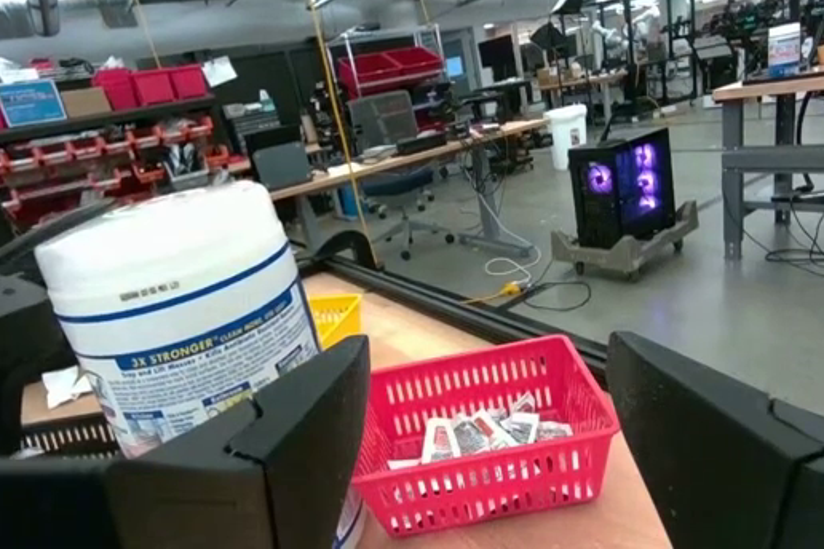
To line up with the red tray at pixel (538, 476), the gripper must shift right.
To be level with the red tray at pixel (538, 476), the gripper must still advance 5.0 inches.
The straight-line distance between the gripper tips and the yellow tray at pixel (340, 307) is 17.3 inches.
